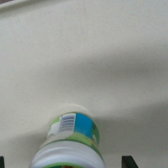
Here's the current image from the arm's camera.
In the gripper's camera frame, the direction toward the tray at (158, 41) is up.
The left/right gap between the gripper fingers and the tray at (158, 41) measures 8.3 centimetres right.
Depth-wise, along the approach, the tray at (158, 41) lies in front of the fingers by 4.0 centimetres.
